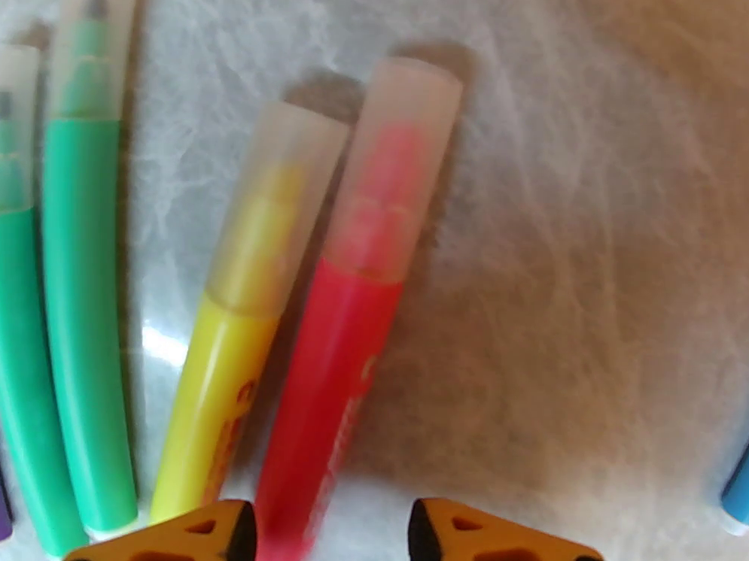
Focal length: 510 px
Q: Would sliding the yellow marker at (296, 145) a little leftward in the image bring it nearer to the red marker at (413, 100)?
A: No
Q: Approaching the red marker at (413, 100) to sweep it over to the yellow marker at (296, 145): come at it from the left or right, in camera terms?
A: Right
